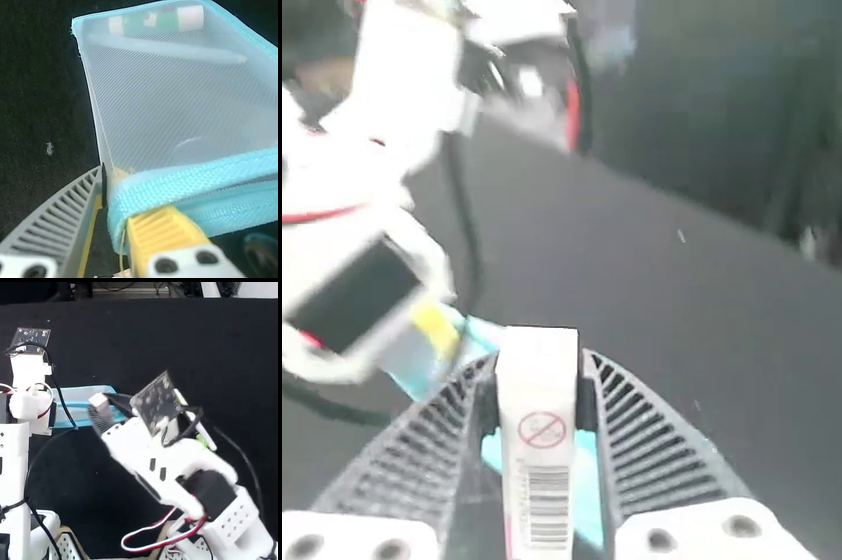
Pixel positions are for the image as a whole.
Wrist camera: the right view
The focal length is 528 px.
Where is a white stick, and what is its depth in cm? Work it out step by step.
Location: (539, 443)
Opposite edges: (502, 443), (573, 443)
Span in pixels = 573 - 502 = 71 px
True span ≈ 1.7 cm
Distance = focal length · true span / span in pixels = 528 · 1.7 / 71 = 12.6 cm
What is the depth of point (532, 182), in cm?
56.1
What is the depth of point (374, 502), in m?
0.082
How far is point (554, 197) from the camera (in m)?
0.541
